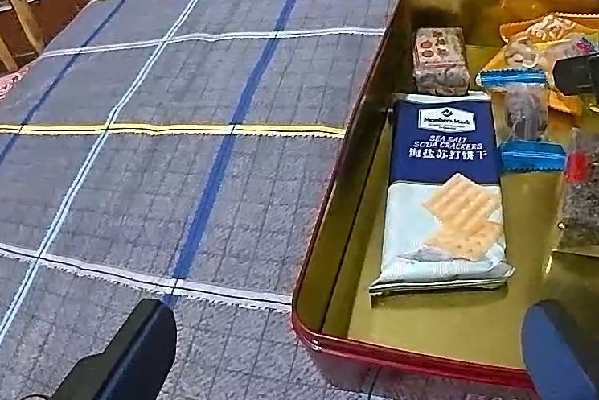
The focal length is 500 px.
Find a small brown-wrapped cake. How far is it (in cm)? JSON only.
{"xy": [439, 59], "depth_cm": 28.4}
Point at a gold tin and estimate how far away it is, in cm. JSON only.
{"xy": [319, 269], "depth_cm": 18.9}
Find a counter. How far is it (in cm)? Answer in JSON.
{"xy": [160, 125], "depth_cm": 32.2}
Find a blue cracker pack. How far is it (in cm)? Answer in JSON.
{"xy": [445, 188], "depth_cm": 23.1}
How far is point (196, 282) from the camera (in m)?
0.235
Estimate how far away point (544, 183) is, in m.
0.247
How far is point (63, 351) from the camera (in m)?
0.212
